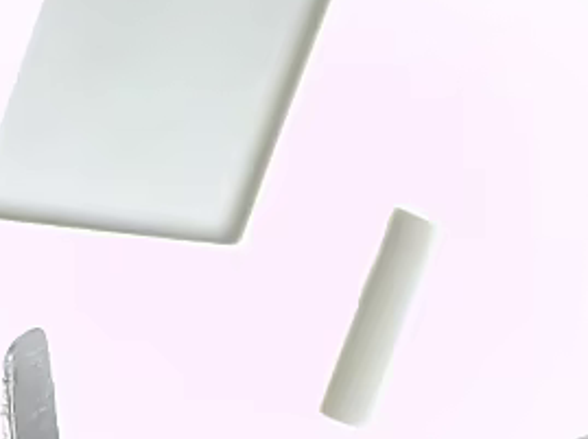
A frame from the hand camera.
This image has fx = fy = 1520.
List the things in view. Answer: Whitish slab, off-white stick, grey tip, pale pinkish surface
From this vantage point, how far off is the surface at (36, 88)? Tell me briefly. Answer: 0.271 m or so.
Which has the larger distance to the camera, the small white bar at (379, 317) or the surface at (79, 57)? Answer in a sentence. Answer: The small white bar at (379, 317) is more distant.
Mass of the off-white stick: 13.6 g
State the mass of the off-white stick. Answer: 13.6 g
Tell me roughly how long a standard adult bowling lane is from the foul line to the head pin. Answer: It is about 18.3 metres, or 60 feet, long.
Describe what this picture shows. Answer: A short off-white stick lies on a pale pinkish surface near the corner of a flat, whitish slab, with a grey metallic-looking tip poking in at the lower left.
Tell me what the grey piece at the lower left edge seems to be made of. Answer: It seems to be made of metal.
